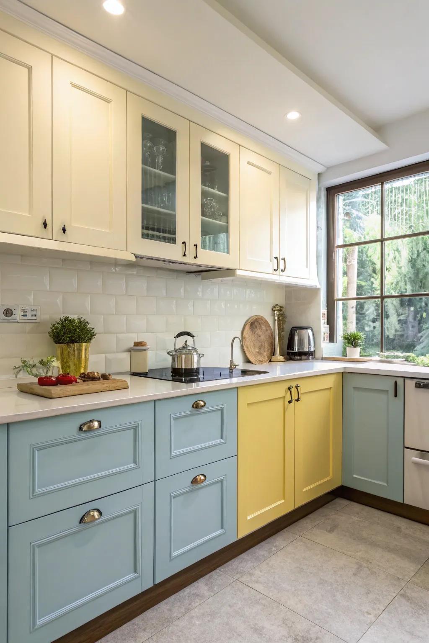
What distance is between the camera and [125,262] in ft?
7.29

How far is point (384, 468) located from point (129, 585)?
1.75m

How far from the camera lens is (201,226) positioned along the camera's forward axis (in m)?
2.36

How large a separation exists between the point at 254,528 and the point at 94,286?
1522 millimetres

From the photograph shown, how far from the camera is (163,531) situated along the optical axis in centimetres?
171

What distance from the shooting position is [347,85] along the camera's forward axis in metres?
2.52

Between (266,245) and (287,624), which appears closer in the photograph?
(287,624)

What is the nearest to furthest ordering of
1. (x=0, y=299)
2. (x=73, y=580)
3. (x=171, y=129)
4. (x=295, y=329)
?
(x=73, y=580) → (x=0, y=299) → (x=171, y=129) → (x=295, y=329)

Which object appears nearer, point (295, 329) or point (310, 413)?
point (310, 413)

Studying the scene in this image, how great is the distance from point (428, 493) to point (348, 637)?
1.17 metres

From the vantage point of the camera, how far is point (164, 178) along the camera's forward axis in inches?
85.4

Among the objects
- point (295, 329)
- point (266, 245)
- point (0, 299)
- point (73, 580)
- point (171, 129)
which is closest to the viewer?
point (73, 580)

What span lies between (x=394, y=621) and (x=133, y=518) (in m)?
1.12

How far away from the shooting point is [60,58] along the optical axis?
5.74ft

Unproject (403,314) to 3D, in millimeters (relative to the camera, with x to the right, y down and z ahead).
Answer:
(1406, -51, 3088)

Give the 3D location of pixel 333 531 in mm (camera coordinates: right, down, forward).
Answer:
(688, 1213, 2398)

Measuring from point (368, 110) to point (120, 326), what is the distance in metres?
2.20

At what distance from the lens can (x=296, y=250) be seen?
310cm

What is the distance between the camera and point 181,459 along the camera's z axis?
5.87ft

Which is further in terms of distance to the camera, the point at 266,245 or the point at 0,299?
the point at 266,245

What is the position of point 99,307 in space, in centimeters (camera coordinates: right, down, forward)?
(-62, -7, 225)

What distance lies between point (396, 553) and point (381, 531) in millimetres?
241

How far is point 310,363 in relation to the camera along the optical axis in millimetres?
3070
